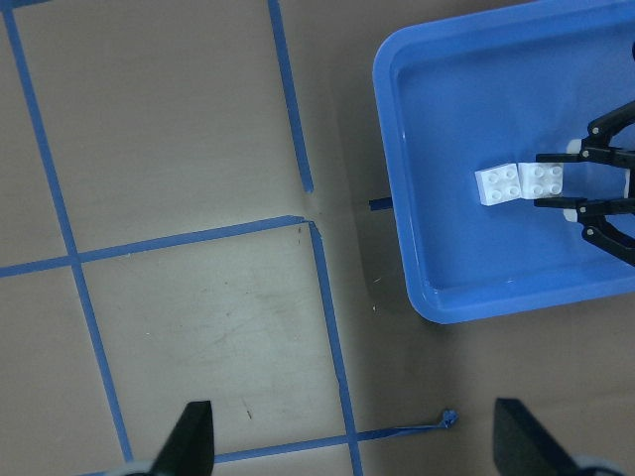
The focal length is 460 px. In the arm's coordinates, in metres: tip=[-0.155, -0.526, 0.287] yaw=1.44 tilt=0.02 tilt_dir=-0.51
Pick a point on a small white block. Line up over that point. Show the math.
Small white block: pixel (499, 185)
Spot straight below the gripper: (337, 258)
Offset right in the image ≈ 0.147 m
Offset up in the image ≈ 0.069 m
Image right, in the arm's axes = (cos(yaw), sin(yaw)) = (cos(1.44), sin(1.44)) = (0.130, 0.991)
Image up, in the arm's axes = (-sin(yaw), cos(yaw)) = (-0.991, 0.130)
Move = offset right · image right + offset up · image up = 0.147 · (0.130, 0.991) + 0.069 · (-0.991, 0.130) = (-0.049, 0.155) m
New position = tip + move = (-0.155, -0.526) + (-0.049, 0.155) = (-0.204, -0.371) m
Distance to move = √((-0.049)² + 0.155²) = 0.163 m
Lined up before moving (within 0.02 m)? 0.163 ≥ 0.02, so no
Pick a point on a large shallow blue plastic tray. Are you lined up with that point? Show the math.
Large shallow blue plastic tray: pixel (486, 89)
Spot straight below the gripper: (337, 258)
Offset right in the image ≈ 0.138 m
Offset up in the image ≈ 0.156 m
Image right, in the arm's axes = (cos(yaw), sin(yaw)) = (cos(1.44), sin(1.44)) = (0.130, 0.991)
Image up, in the arm's axes = (-sin(yaw), cos(yaw)) = (-0.991, 0.130)
Move = offset right · image right + offset up · image up = 0.138 · (0.130, 0.991) + 0.156 · (-0.991, 0.130) = (-0.137, 0.157) m
New position = tip + move = (-0.155, -0.526) + (-0.137, 0.157) = (-0.292, -0.369) m
Distance to move = √((-0.137)² + 0.157²) = 0.208 m
Lined up (within 0.02 m)? 0.208 ≥ 0.02, so no
